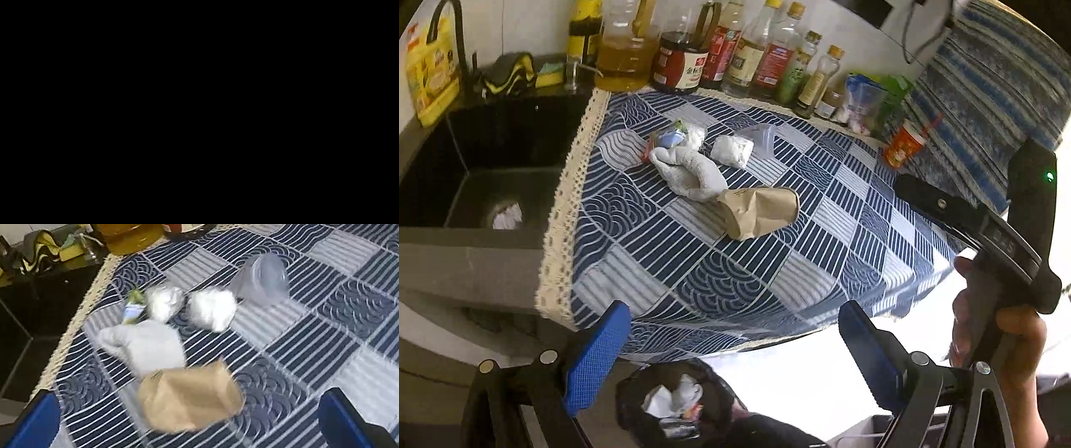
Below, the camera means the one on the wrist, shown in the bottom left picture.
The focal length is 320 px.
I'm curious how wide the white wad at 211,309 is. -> 0.055 m
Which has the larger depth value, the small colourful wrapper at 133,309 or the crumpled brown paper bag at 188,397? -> The small colourful wrapper
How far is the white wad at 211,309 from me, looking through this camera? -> 0.343 m
